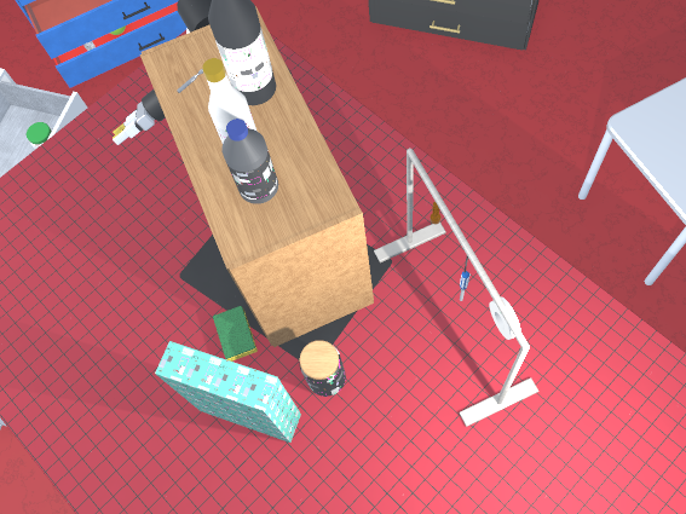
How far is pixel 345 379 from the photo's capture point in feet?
4.917

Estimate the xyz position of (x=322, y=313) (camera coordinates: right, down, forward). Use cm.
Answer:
(-4.2, 11.6, 150.0)

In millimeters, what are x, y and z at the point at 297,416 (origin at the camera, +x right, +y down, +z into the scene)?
(-91, 315, 1456)

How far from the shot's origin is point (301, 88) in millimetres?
1814

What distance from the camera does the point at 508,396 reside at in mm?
1456

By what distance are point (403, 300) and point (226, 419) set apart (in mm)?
438

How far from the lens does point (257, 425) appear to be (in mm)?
1393

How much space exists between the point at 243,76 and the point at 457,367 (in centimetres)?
71.4

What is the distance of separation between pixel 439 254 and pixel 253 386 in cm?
57.2

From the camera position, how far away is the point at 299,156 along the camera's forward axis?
1244mm

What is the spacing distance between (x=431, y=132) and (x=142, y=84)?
1.273 m

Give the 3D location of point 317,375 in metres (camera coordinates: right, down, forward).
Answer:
(-0.047, 0.220, 1.372)

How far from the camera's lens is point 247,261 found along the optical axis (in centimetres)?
117.2

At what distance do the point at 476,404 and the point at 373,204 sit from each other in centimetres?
49.9

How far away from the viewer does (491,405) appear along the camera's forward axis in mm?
1451

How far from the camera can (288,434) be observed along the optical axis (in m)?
1.428

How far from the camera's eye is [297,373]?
1.524 m

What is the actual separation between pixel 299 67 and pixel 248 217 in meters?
0.758
